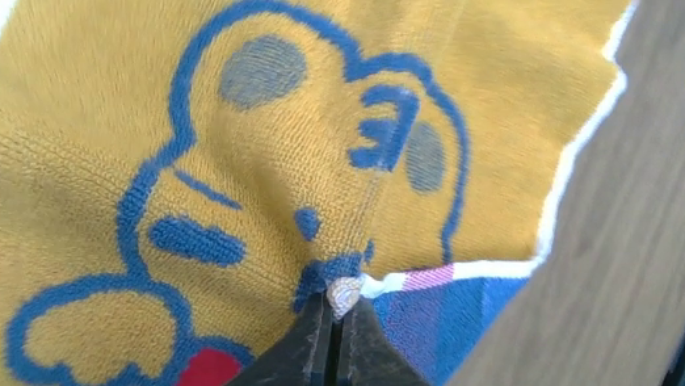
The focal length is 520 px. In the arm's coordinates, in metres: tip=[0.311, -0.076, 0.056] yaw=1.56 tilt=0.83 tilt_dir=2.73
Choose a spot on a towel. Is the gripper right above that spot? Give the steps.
Towel: at (202, 124)
Going straight down, the gripper lands at: (326, 294)
Offset right in the image ~ -0.035 m
Offset up in the image ~ 0.052 m
Image right, in the arm's axes = (cos(yaw), sin(yaw)) = (cos(1.56), sin(1.56)) = (0.011, 1.000)
Image up, in the arm's axes = (-sin(yaw), cos(yaw)) = (-1.000, 0.011)
Move = offset right * image right + offset up * image up = -0.035 * (0.011, 1.000) + 0.052 * (-1.000, 0.011) = (-0.052, -0.034) m
Goal = tip + move = (0.311, -0.076) + (-0.052, -0.034) = (0.259, -0.110) m
Length of the move = sqrt((-0.052)**2 + (-0.034)**2) = 0.062 m
Lined up (within 0.02 m)? 0.062 >= 0.02, so no
